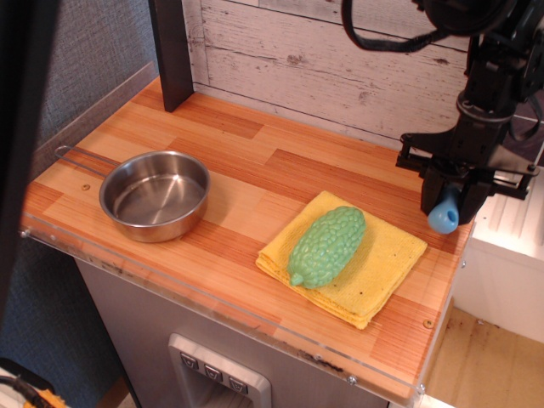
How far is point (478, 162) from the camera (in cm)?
38.8
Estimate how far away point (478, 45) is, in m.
0.351
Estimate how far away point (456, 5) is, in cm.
23.5
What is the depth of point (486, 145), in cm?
37.6
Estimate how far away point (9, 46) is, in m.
0.121
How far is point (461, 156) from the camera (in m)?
0.391
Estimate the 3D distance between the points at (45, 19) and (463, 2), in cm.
18.9
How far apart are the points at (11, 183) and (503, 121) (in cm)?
31.9
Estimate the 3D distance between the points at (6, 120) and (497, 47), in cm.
32.8
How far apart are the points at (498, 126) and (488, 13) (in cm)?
12.7
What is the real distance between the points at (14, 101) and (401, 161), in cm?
34.1
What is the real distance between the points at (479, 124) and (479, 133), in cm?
0.8
